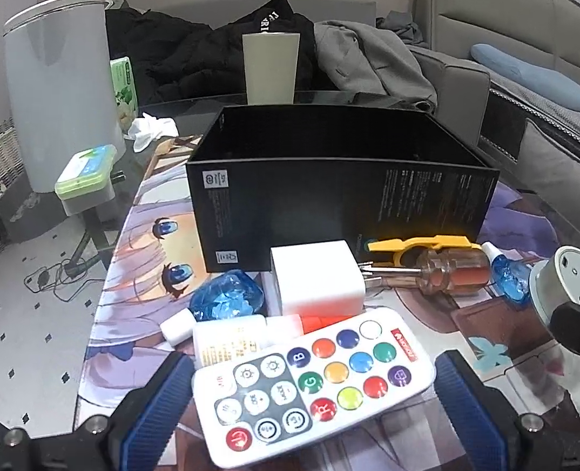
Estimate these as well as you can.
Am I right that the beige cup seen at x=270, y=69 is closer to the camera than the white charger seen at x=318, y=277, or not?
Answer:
no
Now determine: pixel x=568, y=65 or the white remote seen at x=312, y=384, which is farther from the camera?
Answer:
pixel x=568, y=65
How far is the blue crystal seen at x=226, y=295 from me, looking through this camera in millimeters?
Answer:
approx. 165 millimeters
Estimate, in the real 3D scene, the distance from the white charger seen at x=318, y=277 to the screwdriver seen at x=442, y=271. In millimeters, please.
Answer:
approx. 72 millimeters
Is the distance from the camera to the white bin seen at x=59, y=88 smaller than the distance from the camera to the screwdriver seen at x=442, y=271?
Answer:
no
